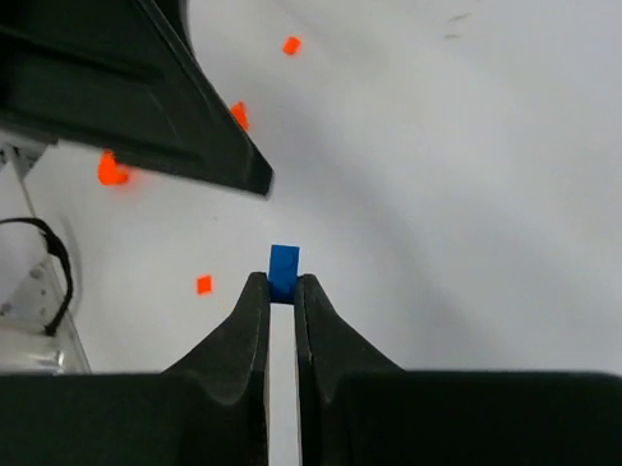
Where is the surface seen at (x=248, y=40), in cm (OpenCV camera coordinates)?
(-6.6, -20.2, 51.5)

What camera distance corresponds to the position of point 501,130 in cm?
36.1

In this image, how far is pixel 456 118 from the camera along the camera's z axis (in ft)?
1.250

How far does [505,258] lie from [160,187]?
0.351 metres

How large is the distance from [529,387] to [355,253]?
14.22 inches

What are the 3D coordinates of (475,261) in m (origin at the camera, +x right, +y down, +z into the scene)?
(0.113, 0.019, 0.349)

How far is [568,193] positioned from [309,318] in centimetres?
28.3

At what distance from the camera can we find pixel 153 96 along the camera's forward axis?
14.1cm

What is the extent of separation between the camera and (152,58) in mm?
141

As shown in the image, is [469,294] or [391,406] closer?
[391,406]

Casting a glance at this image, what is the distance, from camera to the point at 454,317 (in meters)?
0.347

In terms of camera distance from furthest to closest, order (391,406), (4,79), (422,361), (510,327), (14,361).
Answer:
(14,361), (422,361), (510,327), (4,79), (391,406)

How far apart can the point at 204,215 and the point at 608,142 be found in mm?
337

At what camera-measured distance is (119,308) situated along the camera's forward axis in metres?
0.512

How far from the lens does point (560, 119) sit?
34.3 cm

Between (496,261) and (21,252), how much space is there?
1.824ft

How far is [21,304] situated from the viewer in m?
0.578

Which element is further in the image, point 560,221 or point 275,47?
point 275,47

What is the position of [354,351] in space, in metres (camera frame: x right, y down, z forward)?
(0.008, 0.021, 0.089)

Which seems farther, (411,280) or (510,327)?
(411,280)

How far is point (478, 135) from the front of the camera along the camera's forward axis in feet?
1.210

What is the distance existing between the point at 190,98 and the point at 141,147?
0.066 feet

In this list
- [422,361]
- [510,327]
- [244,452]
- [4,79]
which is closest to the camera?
[244,452]
